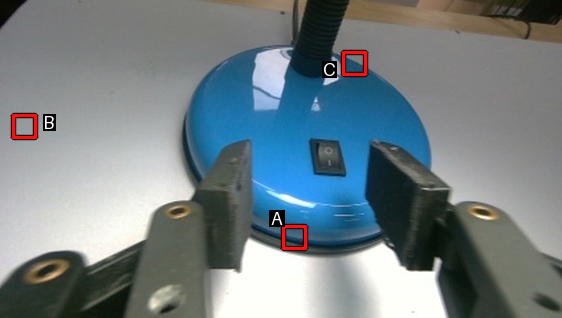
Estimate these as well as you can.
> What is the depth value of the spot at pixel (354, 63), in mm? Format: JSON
{"result_mm": 199}
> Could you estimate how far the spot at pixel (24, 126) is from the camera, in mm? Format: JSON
{"result_mm": 149}
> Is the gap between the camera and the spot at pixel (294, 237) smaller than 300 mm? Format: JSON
{"result": true}
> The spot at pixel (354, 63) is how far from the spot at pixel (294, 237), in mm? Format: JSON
{"result_mm": 132}
